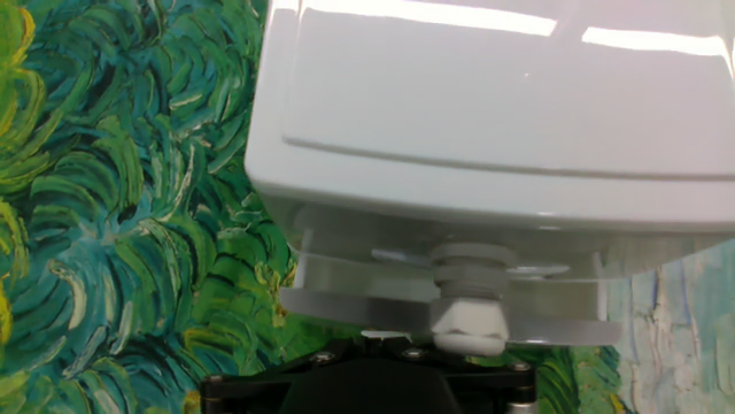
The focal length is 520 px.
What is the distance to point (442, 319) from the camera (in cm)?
18.7

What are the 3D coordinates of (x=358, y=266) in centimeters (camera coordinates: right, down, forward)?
(-0.6, 2.6, 25.7)

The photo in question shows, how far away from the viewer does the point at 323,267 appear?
25.7 centimetres

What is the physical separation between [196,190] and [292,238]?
171 millimetres

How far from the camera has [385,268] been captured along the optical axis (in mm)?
255

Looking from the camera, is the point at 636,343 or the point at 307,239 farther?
the point at 636,343

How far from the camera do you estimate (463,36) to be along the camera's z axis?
0.563 feet

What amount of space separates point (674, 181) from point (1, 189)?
40.8cm

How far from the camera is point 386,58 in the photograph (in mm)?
169

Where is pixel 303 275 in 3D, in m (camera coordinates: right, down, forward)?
(-0.034, 0.030, 0.256)

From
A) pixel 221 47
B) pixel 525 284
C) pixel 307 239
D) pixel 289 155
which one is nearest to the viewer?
pixel 289 155

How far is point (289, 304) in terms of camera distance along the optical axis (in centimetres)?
25.4

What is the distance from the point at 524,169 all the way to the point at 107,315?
0.296 metres

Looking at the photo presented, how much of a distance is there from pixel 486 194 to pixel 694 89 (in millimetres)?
77

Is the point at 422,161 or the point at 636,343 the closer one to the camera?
the point at 422,161

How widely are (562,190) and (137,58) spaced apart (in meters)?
0.351

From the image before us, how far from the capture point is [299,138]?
16.1 centimetres

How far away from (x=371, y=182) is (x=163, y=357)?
0.242 metres

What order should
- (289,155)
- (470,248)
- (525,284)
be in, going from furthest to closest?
(525,284) > (470,248) > (289,155)

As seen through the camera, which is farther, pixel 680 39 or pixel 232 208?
pixel 232 208

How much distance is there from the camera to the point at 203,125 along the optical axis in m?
0.382

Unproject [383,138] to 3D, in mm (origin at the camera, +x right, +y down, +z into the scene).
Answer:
(4, -24, 163)

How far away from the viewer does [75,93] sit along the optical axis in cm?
38.8
